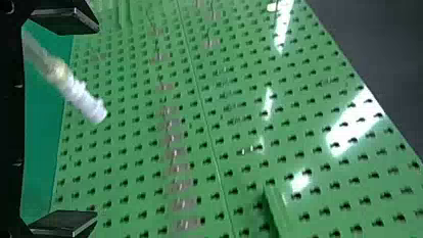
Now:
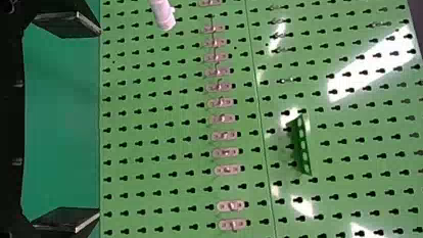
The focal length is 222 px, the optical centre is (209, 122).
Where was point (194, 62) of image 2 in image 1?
[151, 146]
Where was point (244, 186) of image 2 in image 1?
out of view
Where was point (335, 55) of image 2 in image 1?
[292, 117]
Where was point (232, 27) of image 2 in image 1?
[186, 106]
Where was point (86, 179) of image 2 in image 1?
out of view
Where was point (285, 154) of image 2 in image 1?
out of view
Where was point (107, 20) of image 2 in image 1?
[69, 119]
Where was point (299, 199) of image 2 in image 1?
out of view
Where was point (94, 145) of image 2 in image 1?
out of view
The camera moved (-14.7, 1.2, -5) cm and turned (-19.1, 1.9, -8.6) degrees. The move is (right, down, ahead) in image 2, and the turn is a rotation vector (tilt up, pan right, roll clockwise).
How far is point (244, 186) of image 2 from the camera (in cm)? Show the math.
Same point in image 1: out of view, so can't triangulate
Depth by eye: about 65.2 cm
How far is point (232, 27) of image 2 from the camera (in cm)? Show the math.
Same point in image 1: (186, 106)
Lens distortion: small
Without the rotation = (186, 106) rotated by (19.1, -1.9, 8.6) degrees = (185, 22)
Disparity in x = 185 - 232 = -47 px
Pixels from centre = 185 - 209 = -24 px
Depth = (focal length * move right - pixels from centre * move ahead) / disparity = (222 * (-14.7) - (-24) * (-5)) / (-47) = (-3263.4 - 120) / (-47) = -3383.4 / (-47) = 72.0 cm
